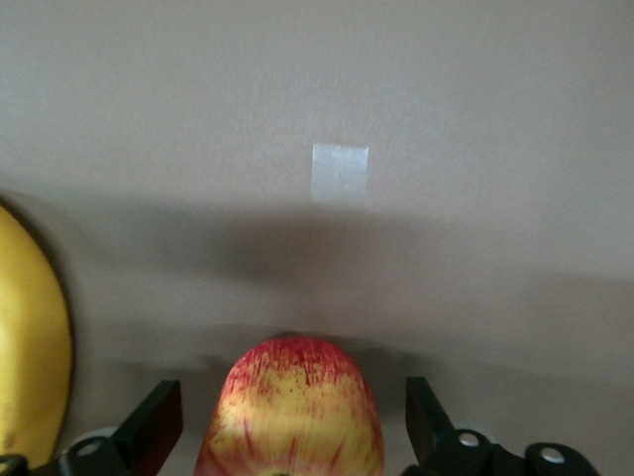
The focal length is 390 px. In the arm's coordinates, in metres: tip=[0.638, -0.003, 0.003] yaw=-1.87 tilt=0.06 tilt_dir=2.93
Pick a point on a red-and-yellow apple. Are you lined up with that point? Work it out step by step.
Red-and-yellow apple: at (292, 407)
Spot straight below the gripper: (295, 387)
Offset right in the image ≈ 0.002 m
Offset up in the image ≈ 0.016 m (measured parallel to the ground, though from here the point appears below the landing spot)
Image right, in the arm's axes = (cos(yaw), sin(yaw)) = (cos(-1.87), sin(-1.87)) = (-0.295, -0.956)
Image up, in the arm's axes = (-sin(yaw), cos(yaw)) = (0.956, -0.295)
Move = offset right × image right + offset up × image up = 0.002 × (-0.295, -0.956) + 0.016 × (0.956, -0.295) = (0.015, -0.007) m
New position = tip + move = (0.638, -0.003) + (0.015, -0.007) = (0.653, -0.010) m
Length of the move = √(0.015² + (-0.007)²) = 0.017 m
Lined up (within 0.02 m)? 0.017 < 0.02, so yes
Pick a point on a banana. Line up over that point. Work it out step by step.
Banana: at (31, 347)
Spot straight below the gripper: (295, 387)
Offset right in the image ≈ -0.101 m
Offset up in the image ≈ 0.025 m
Image right, in the arm's axes = (cos(yaw), sin(yaw)) = (cos(-1.87), sin(-1.87)) = (-0.295, -0.956)
Image up, in the arm's axes = (-sin(yaw), cos(yaw)) = (0.956, -0.295)
Move = offset right × image right + offset up × image up = -0.101 × (-0.295, -0.956) + 0.025 × (0.956, -0.295) = (0.054, 0.089) m
New position = tip + move = (0.638, -0.003) + (0.054, 0.089) = (0.692, 0.086) m
Length of the move = √(0.054² + 0.089²) = 0.104 m
Lined up already (within 0.02 m)? 0.104 ≥ 0.02, so no
